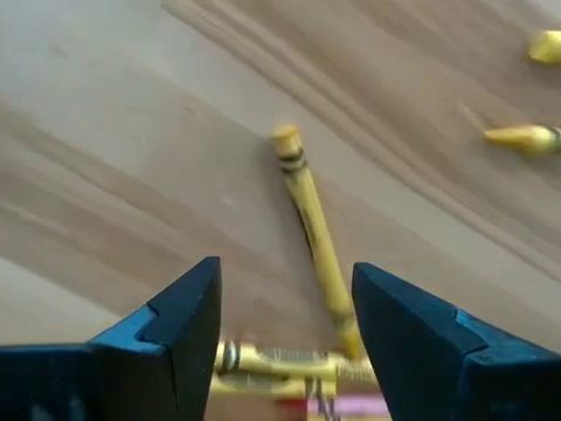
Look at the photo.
**depth from camera for the spot at pixel 298,164
Use millimetres. Leave out the unit.**
125

**depth from camera for the yellow crayon located at 312,228
Use millimetres. Leave out the unit.**
132

**depth from camera for the spot at pixel 174,74
Use millimetres. Leave out the unit.**
117

**depth from camera for the spot at pixel 518,256
Use millimetres. Leave out the unit.**
141

**depth from camera for the spot at pixel 298,103
Use millimetres. Leave out the unit.**
121

**depth from camera for the spot at pixel 464,297
Use millimetres. Leave out the unit.**
145

**Camera-to-spot at pixel 518,29 range, in millimetres? Leave out the unit.**
117

